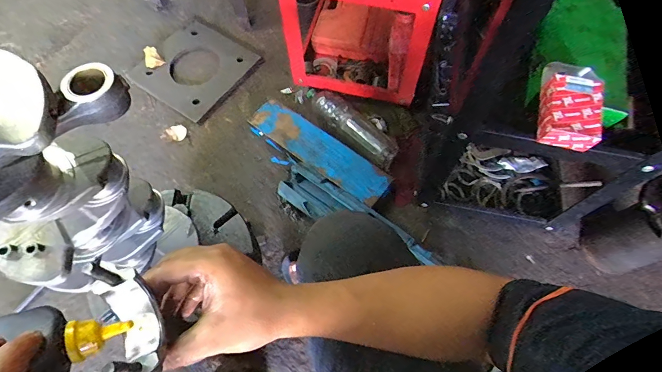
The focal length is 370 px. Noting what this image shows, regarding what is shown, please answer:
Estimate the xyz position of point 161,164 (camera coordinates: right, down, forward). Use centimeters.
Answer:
(-45.6, -5.7, 99.5)

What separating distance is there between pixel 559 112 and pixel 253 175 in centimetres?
71.9

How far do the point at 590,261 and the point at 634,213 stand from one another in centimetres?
17.3

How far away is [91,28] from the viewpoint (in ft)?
3.853

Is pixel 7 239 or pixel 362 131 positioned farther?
pixel 362 131

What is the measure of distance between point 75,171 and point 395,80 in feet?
2.491

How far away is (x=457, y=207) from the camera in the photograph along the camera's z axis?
0.915 meters

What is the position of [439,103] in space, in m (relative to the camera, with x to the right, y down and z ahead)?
(0.304, -0.233, 1.033)

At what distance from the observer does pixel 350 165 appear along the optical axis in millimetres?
957

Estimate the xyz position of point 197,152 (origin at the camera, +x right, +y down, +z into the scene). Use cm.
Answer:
(-37.1, -9.3, 102.4)

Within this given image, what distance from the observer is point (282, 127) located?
3.289 ft

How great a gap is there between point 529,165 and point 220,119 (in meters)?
0.859

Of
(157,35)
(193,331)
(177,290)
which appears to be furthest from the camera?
(157,35)

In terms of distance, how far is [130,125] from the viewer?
1.024 meters

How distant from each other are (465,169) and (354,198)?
1.000 ft

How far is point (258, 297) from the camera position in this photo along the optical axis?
30.4 cm

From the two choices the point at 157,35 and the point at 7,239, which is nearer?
the point at 7,239

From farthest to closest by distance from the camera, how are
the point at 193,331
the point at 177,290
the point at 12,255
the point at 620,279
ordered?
the point at 620,279, the point at 12,255, the point at 177,290, the point at 193,331

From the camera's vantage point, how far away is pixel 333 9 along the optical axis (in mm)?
1042

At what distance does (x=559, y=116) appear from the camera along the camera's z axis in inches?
22.72

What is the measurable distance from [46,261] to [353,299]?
31.8 centimetres

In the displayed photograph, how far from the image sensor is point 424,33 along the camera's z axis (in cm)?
76.8

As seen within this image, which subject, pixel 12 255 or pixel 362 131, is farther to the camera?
pixel 362 131
